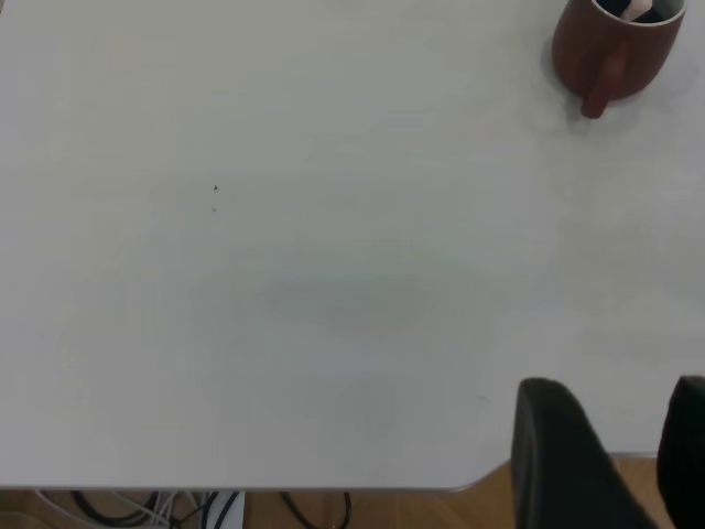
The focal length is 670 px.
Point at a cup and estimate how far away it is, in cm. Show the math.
Location: (615, 50)
Endpoints: (551, 59), (665, 59)
Size in pixels = 665 - 551 = 114 px
Actual size ≈ 9.1 cm
Distance from the camera = focal length × actual size / size in pixels = 670 × 9.1 / 114 = 53.5 cm
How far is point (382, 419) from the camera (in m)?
0.458
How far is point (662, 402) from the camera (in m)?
0.466
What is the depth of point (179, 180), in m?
0.535
